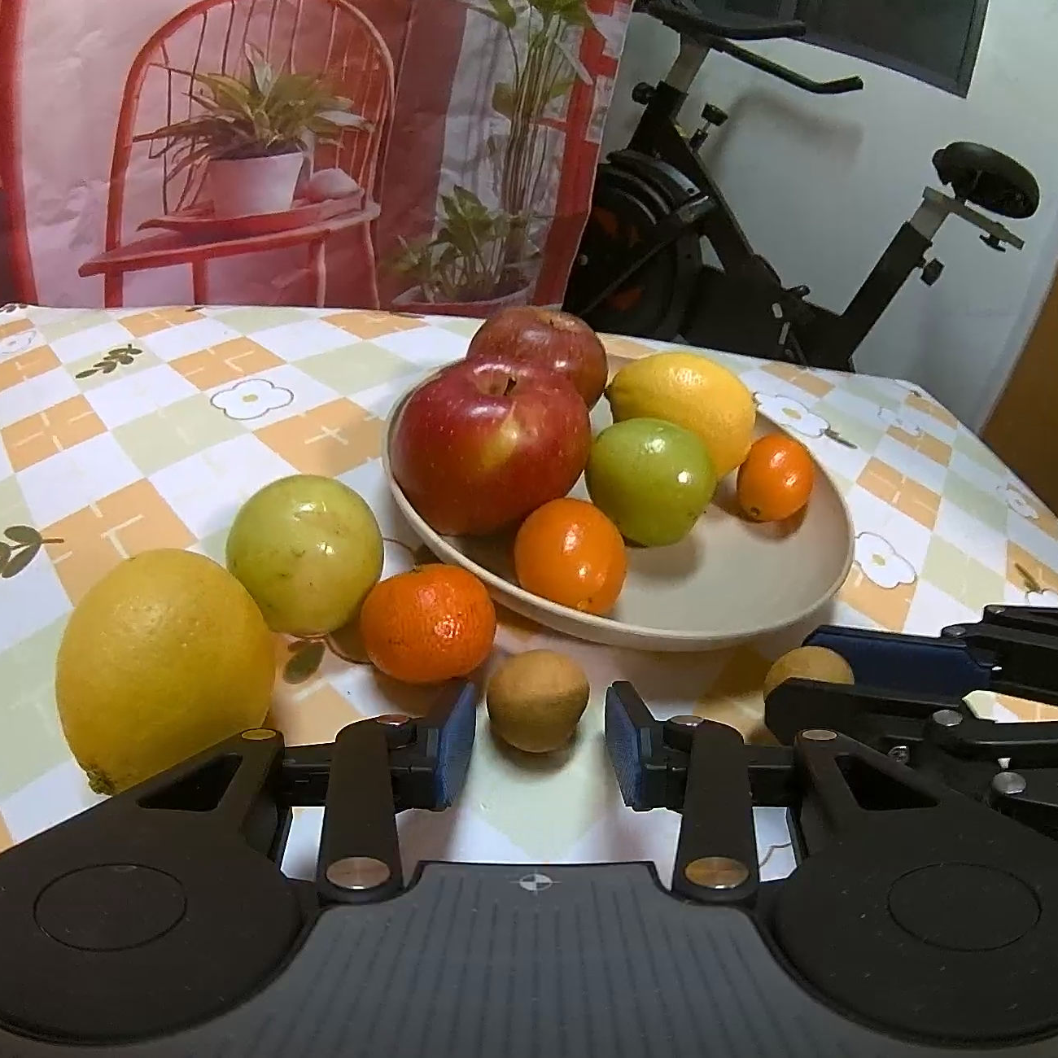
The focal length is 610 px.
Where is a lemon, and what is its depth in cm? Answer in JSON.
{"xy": [167, 648], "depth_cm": 11.0}
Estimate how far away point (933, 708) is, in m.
0.116
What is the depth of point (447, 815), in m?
0.145
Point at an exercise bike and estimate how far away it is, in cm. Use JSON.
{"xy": [641, 277], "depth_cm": 120.0}
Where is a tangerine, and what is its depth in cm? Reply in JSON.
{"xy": [570, 556], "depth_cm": 17.8}
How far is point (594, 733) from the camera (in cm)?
17.0
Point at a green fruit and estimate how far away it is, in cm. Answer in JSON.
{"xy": [651, 475], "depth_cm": 20.3}
